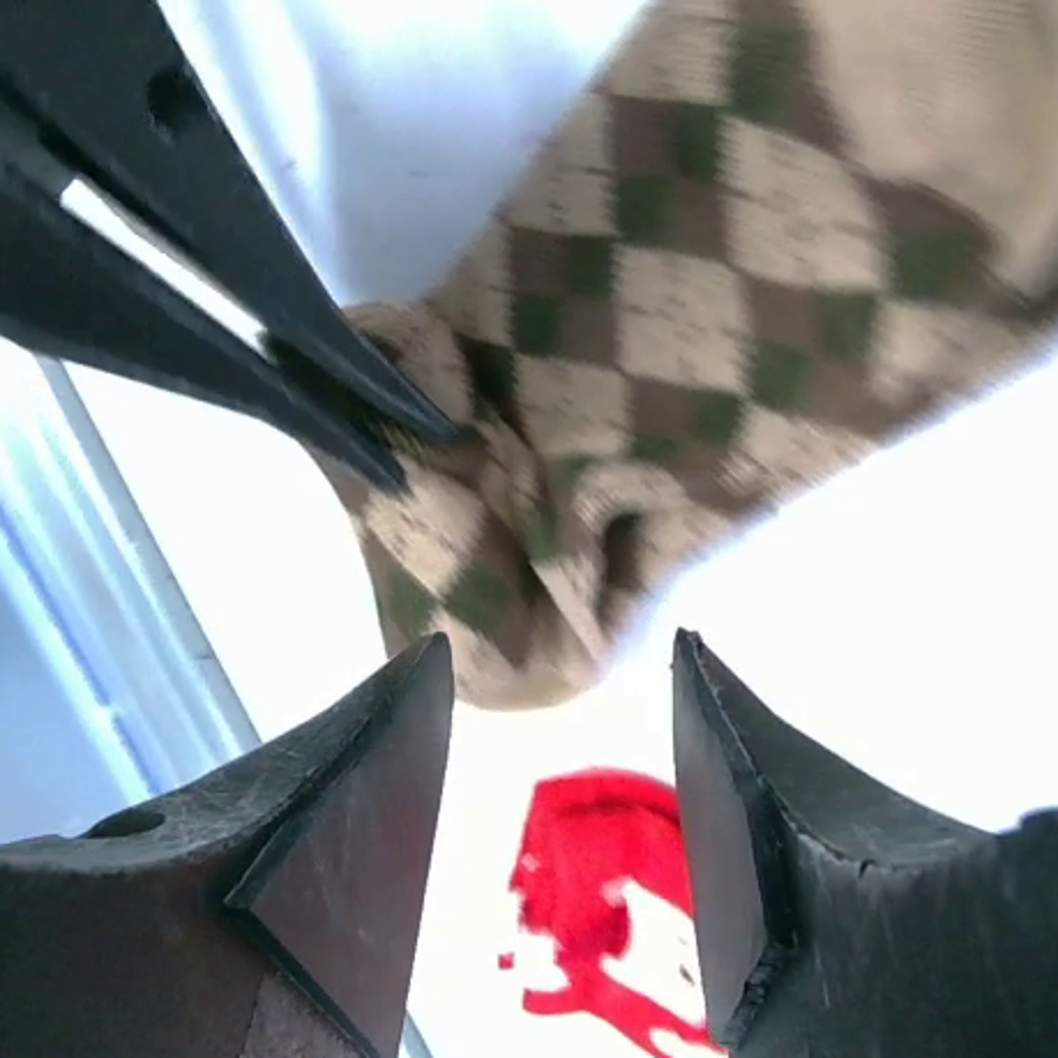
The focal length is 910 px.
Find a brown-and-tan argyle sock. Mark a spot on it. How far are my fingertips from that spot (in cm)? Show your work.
Where the fingertips would meet: pixel (557, 657), depth ≈ 14.9 cm
Brown-and-tan argyle sock: pixel (814, 213), depth ≈ 14.2 cm
Ahead = object depth - fingertip depth = 14.2 - 14.9 = -0.7 cm
Right of the fingertips ≈ 4.0 cm
Down from the fingertips ≈ -7.0 cm
Distance = √(ahead² + right² + down²) = √((-0.7)² + 4.0² + (-7.0)²) = 8.1 cm
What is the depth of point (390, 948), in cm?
10.8
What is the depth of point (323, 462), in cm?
18.0
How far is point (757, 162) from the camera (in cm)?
14.3
